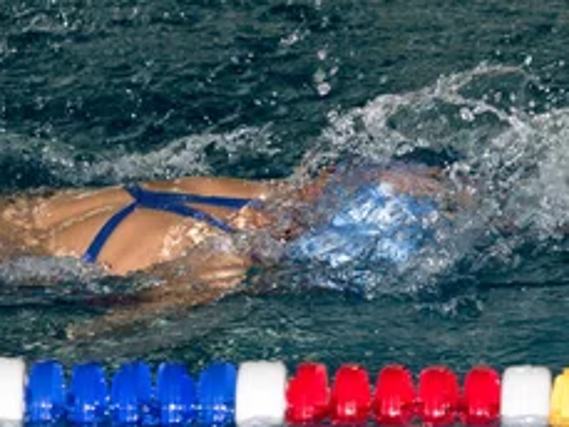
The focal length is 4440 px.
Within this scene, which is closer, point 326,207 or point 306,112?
point 326,207

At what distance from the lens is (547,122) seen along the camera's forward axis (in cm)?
1051

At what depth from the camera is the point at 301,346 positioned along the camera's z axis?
29.7ft

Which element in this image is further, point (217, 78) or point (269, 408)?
point (217, 78)

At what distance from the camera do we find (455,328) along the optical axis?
9.14 metres

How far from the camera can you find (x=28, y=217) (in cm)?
961

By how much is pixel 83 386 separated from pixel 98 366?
14 cm

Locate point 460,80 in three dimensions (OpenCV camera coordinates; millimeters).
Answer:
(450, -339, 11336)

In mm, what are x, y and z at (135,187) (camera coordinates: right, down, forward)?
(-323, -57, 9631)

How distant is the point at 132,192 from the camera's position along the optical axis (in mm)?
9592

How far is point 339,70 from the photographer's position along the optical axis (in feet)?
38.0

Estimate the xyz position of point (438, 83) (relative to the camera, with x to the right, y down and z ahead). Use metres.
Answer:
(0.39, -0.33, 11.19)

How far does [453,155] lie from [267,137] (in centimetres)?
47

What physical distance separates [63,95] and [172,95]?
0.92ft

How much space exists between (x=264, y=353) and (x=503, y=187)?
1.18 meters

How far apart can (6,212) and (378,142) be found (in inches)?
49.2

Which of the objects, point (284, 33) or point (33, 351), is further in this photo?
point (284, 33)

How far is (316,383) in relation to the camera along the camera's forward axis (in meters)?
8.57

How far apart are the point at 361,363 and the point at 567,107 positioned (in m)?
2.29

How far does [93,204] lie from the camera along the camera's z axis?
31.4 ft

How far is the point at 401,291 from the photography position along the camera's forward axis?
30.8ft
